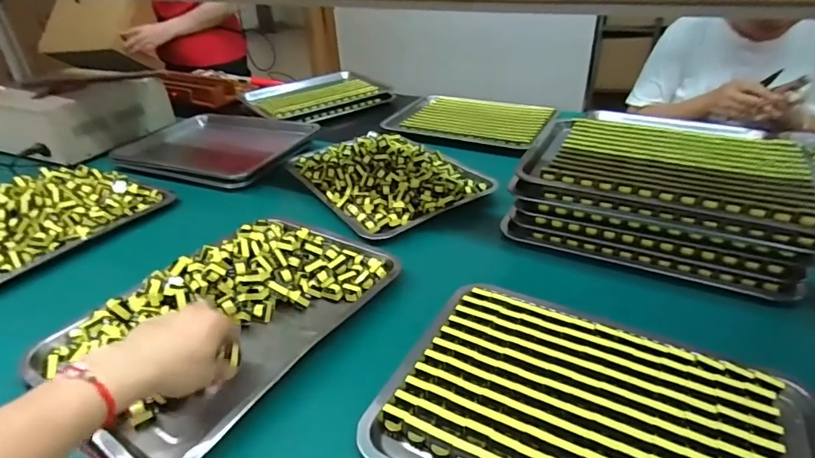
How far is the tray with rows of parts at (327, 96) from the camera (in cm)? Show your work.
Endpoints: (254, 112), (384, 85)
Physical size ≈ 38.7 cm
Apparent size = √((384 − 254)² + (112 − 85)²) = 133 px
Focal length ≈ 460 px
Depth = focal length × physical size ÷ apparent size = 460 × 38.7 ÷ 133 = 133.8 cm
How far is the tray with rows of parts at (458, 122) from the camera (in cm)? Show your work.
Endpoints: (390, 116), (541, 131)
Physical size ≈ 38.6 cm
Apparent size = √((541 − 390)² + (131 − 116)²) = 152 px
Depth = focal length × physical size ÷ apparent size = 460 × 38.6 ÷ 152 = 116.8 cm
